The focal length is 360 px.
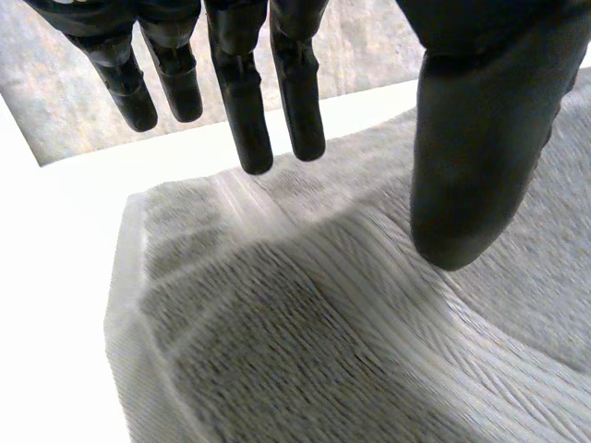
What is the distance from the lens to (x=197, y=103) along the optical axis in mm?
167

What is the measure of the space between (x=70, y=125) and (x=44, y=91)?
0.203 feet

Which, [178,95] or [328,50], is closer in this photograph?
[178,95]

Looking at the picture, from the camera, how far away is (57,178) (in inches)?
20.59

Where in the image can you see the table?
(55, 276)

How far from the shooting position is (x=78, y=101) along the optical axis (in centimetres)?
61.9

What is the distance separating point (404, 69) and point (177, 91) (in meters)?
0.629

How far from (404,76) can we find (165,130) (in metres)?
0.459

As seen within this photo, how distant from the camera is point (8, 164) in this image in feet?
1.833

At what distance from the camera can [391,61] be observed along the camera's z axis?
2.199ft

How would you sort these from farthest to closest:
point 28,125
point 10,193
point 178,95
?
point 28,125, point 10,193, point 178,95

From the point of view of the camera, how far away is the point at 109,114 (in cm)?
63.6

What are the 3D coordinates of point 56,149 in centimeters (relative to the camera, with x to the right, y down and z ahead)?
(-43.0, -13.6, 64.5)

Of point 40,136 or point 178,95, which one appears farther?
point 40,136

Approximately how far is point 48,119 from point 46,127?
1.5 centimetres

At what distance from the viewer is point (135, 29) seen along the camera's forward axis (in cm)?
58.7

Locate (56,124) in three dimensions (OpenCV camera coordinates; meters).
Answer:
(-0.419, -0.176, 0.628)

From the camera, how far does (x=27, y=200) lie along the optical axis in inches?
17.45
